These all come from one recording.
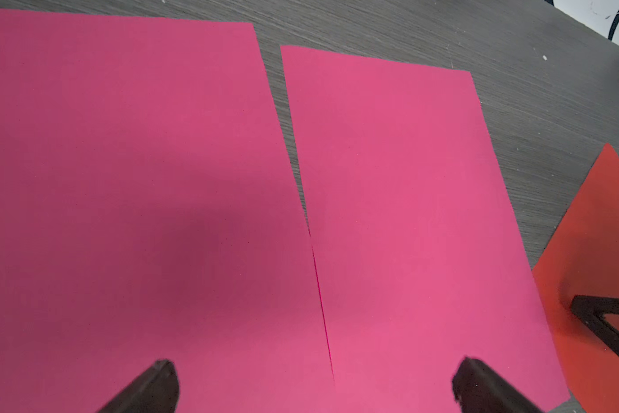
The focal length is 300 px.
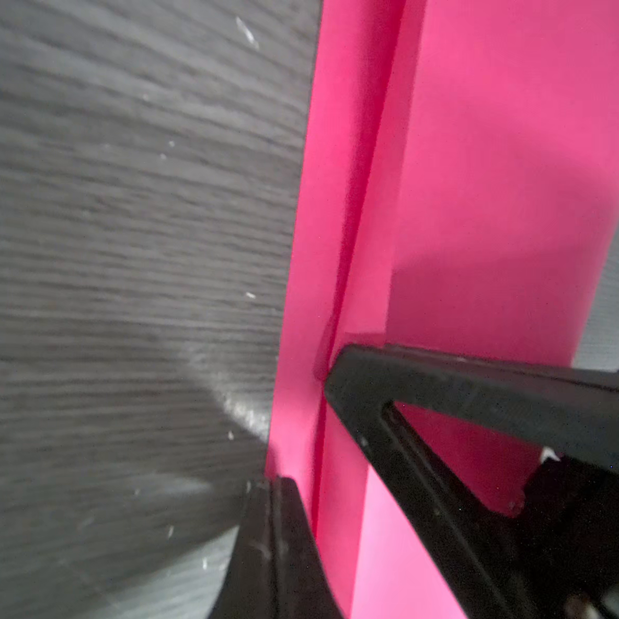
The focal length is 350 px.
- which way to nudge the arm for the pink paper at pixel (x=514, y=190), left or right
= right
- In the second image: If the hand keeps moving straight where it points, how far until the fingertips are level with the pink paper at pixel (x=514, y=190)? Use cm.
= 3.7
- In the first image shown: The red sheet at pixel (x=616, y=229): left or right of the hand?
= right
